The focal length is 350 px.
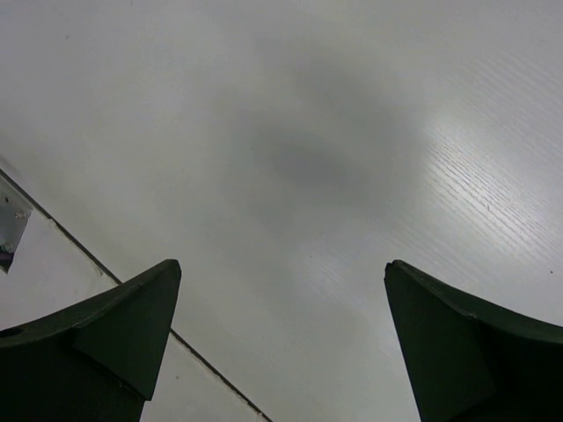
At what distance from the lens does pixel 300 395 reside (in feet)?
1.30

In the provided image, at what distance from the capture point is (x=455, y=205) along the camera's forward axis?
303mm

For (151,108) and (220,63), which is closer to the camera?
(220,63)

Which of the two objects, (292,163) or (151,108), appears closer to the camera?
(292,163)

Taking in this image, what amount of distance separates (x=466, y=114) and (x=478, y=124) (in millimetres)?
12

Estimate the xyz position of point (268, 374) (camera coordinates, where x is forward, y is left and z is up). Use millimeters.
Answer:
(402, 22, -185)

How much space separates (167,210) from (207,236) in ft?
0.18

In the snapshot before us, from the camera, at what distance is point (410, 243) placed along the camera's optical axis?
0.32 metres

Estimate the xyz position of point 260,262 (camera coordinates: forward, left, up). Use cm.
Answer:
(37.2, 2.9, -5.1)

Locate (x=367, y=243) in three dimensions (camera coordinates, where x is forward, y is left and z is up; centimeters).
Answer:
(33.3, -7.6, -2.8)

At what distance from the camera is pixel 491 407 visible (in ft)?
0.24

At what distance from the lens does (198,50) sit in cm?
34.0

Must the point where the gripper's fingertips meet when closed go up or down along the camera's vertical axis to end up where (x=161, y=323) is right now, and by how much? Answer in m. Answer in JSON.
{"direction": "down", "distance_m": 0.018}

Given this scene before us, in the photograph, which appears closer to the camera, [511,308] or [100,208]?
[511,308]

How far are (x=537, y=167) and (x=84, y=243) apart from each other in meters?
0.50

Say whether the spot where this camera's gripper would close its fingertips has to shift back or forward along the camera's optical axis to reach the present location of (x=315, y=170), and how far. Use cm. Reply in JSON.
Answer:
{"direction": "forward", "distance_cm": 18.3}

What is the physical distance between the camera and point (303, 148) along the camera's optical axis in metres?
0.33

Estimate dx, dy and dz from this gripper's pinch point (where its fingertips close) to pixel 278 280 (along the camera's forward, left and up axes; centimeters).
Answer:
(22.2, 0.7, -4.9)

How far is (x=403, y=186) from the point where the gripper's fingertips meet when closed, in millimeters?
201

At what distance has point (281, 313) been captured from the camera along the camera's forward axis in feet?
1.24

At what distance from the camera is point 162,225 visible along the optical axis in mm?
400

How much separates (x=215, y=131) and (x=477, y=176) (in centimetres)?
24.9

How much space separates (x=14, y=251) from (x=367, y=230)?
484 mm

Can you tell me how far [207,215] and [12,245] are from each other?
1.026 ft

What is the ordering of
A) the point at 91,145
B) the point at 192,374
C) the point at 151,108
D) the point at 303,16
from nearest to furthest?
the point at 303,16
the point at 151,108
the point at 91,145
the point at 192,374

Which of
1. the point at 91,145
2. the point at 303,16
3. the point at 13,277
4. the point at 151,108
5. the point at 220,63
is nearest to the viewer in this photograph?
the point at 303,16

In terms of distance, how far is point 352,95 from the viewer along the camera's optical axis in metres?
0.31
